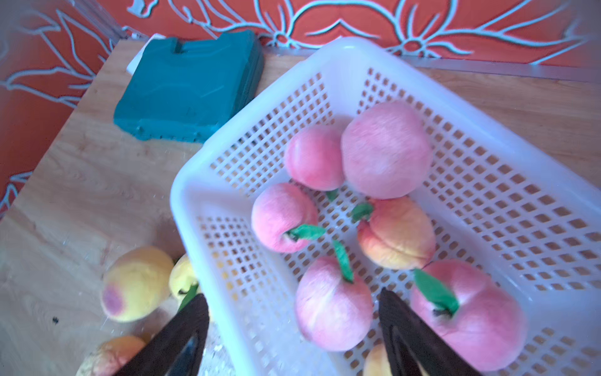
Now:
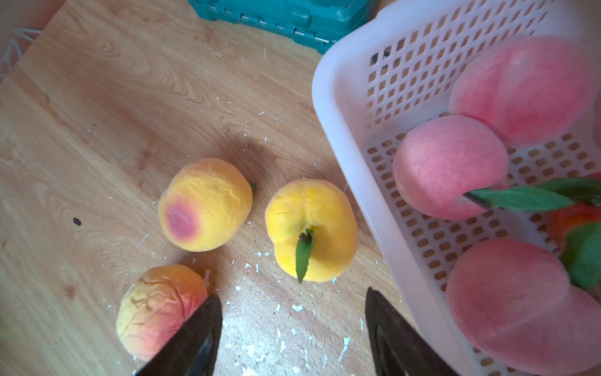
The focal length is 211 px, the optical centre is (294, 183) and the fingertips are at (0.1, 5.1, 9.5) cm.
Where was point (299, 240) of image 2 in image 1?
[187, 293]
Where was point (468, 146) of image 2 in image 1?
[270, 207]
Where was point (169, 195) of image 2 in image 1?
[103, 284]
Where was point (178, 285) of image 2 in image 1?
[118, 351]
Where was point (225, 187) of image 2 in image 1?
[142, 267]
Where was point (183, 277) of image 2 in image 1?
[124, 343]
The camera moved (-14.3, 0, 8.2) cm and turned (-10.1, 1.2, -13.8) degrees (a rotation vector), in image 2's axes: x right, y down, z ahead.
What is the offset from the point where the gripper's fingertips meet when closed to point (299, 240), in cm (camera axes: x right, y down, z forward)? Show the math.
Same point in image 1: (187, 293)
Lens distortion: small
With the camera's turn undone = (187, 293) rotated by (10.1, -1.2, 13.8) degrees = (170, 224)
Disparity in x = 170 - 299 = -129 px
Pixels from centre = 170 - 294 = -124 px
Depth = (focal length · move right - pixels from centre · move ahead) / disparity = (211 · (-14.3) - (-124) · 8.2) / (-129) = (-3017.3 - (-1016.8)) / (-129) = -2000.5 / (-129) = 15.5 cm
Right of the camera ≈ 0.4 cm
Down from the camera ≈ 3.9 cm
Offset = (right, down, depth) - fingertips = (0.4, 3.9, 15.5) - (0.1, 5.1, 9.5) = (0.3, -1.2, 6.0) cm
If I closed now, would that point be between the fingertips? no
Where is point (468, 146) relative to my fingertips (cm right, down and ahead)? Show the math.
Same point in image 1: (270, 207)
Lens distortion: small
With the camera's turn undone = (270, 207) rotated by (10.1, -1.2, 13.8) degrees = (265, 163)
Disparity in x = 265 - 468 = -203 px
Pixels from centre = 265 - 294 = -29 px
Depth = (focal length · move right - pixels from centre · move ahead) / disparity = (211 · (-14.3) - (-29) · 8.2) / (-203) = (-3017.3 - (-237.8)) / (-203) = -2779.5 / (-203) = 13.7 cm
Right of the camera = (x - centre x) · depth / focal length = (468 - 294) · 13.7 / 211 = 11.3 cm
Down from the camera = (y - centre y) · depth / focal length = (146 - 183) · 13.7 / 211 = -2.4 cm
Offset = (right, down, depth) - fingertips = (11.3, -2.4, 13.7) - (0.1, 5.1, 9.5) = (11.2, -7.5, 4.2) cm
If I closed now, would that point be between the fingertips? no
